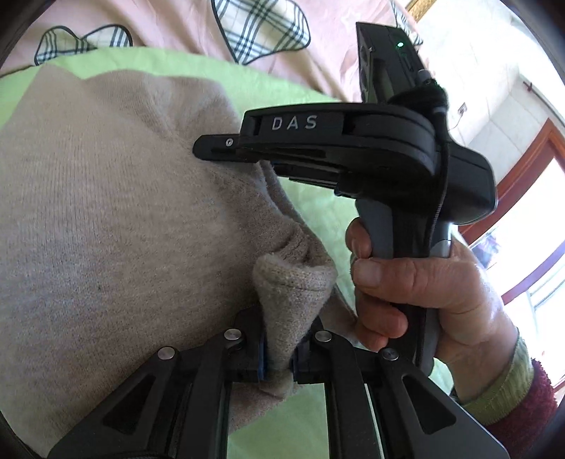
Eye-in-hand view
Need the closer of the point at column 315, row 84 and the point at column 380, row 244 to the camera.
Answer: The point at column 380, row 244
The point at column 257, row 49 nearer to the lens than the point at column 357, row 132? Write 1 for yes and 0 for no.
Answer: 0
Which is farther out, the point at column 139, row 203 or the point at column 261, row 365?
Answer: The point at column 139, row 203
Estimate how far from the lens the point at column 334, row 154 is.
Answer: 7.7cm
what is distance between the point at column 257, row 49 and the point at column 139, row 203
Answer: 35.5cm
